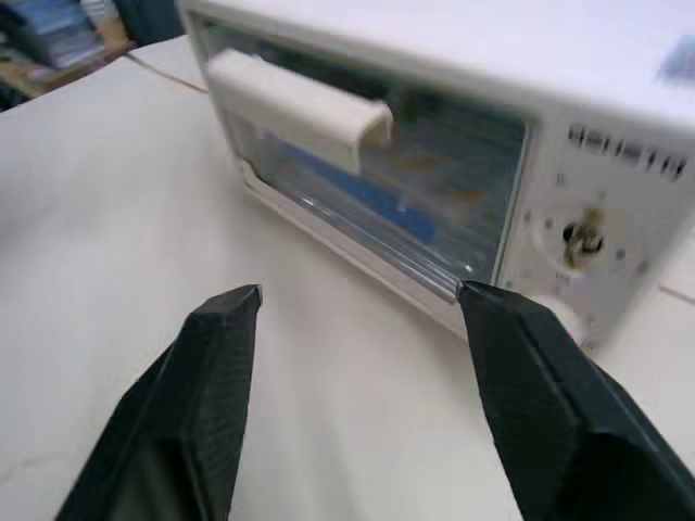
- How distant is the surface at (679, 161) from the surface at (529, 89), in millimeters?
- It's about 51 millimeters.
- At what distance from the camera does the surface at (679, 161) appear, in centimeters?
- The camera is 12.6 centimeters from the surface at (679, 161).
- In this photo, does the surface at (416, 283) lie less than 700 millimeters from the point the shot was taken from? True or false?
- True
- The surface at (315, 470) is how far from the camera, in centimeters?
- Roughly 23.6 centimeters.
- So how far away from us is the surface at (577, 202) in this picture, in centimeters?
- The surface at (577, 202) sits about 15.8 centimeters away.
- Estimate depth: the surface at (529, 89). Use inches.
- Somewhere near 5.8 inches.
